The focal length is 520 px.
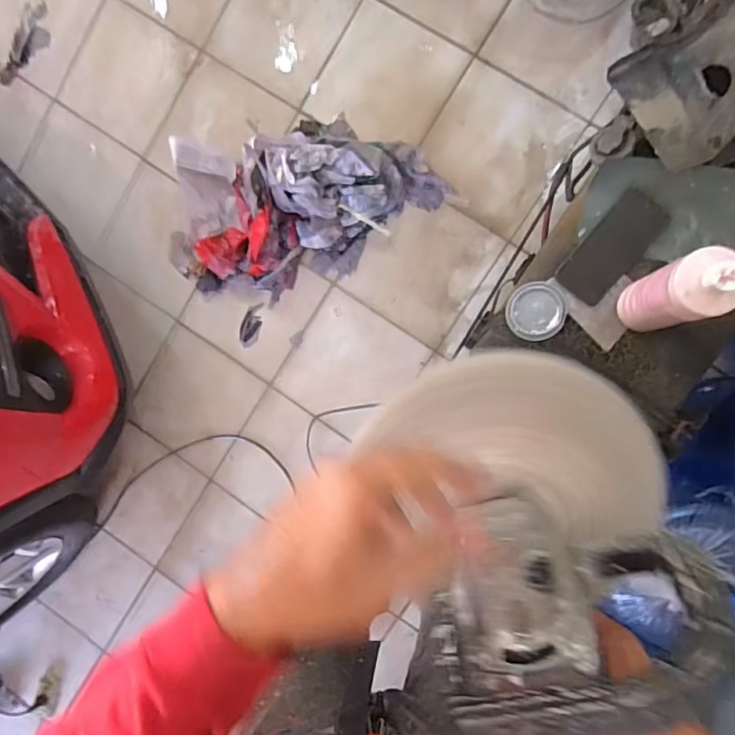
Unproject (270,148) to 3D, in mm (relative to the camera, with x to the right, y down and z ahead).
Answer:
(-210, -463, 1161)

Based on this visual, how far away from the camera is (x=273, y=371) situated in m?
1.313

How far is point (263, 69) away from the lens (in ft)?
4.377

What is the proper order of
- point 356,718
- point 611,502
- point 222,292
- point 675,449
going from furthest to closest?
point 222,292, point 675,449, point 356,718, point 611,502

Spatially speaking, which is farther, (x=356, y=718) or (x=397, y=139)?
(x=397, y=139)

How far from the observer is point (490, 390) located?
399 millimetres

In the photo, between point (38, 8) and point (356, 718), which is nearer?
point (356, 718)

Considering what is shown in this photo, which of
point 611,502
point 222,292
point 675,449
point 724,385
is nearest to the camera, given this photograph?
point 611,502

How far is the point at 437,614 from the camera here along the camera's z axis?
1.213 ft

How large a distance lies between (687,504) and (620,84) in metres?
0.661

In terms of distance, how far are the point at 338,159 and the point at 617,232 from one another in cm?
60.0

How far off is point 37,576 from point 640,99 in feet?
5.354

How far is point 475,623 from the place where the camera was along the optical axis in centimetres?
35.7

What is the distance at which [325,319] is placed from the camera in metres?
1.302

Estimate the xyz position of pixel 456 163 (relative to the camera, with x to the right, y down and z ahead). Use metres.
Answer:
(0.203, -0.465, 1.262)

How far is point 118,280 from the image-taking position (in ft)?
4.670

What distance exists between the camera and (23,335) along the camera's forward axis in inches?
35.18

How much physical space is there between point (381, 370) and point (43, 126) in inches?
43.70

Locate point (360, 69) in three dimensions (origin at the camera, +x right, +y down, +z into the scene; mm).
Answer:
(-20, -693, 1295)

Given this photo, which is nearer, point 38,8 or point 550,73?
point 550,73

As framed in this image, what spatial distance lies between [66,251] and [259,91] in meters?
0.624

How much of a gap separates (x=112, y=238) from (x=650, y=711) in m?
1.509

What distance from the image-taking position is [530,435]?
400mm
